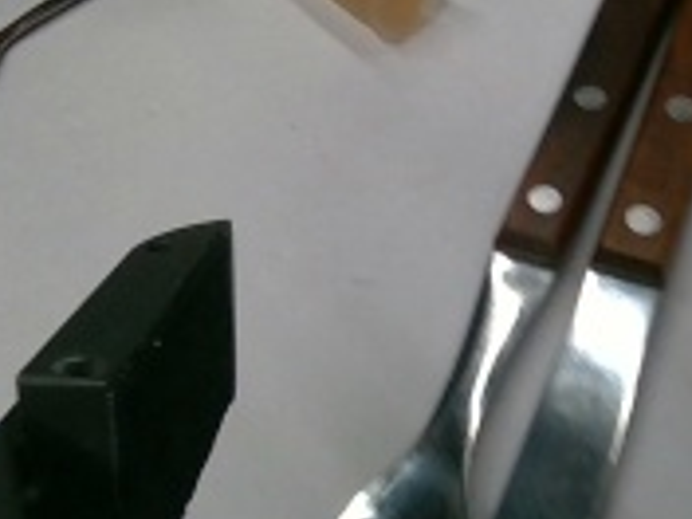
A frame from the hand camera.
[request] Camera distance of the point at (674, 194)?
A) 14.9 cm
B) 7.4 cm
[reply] A)
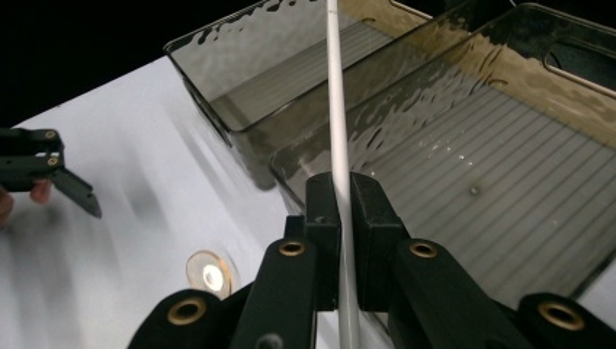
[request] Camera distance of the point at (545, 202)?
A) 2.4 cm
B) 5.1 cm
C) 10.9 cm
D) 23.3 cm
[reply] D)
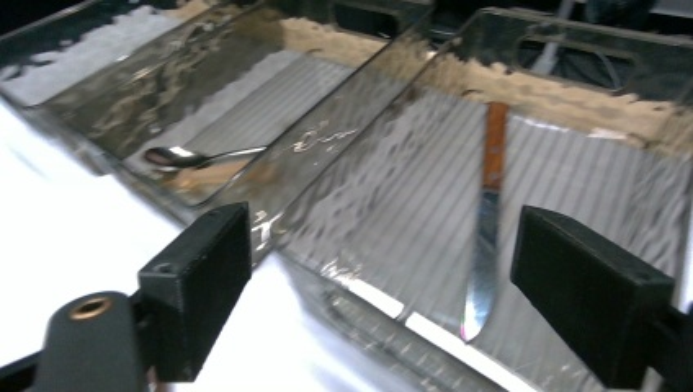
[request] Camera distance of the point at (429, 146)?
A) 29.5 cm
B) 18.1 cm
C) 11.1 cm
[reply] A)
